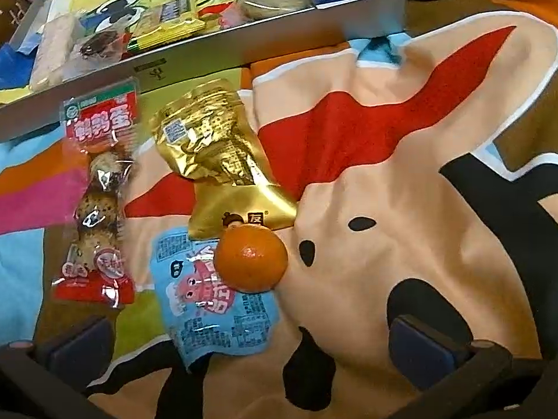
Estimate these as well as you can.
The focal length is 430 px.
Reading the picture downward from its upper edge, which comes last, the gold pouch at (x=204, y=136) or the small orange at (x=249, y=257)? the small orange
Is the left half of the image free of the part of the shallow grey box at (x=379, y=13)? yes
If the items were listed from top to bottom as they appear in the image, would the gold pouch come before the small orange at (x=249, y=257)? yes
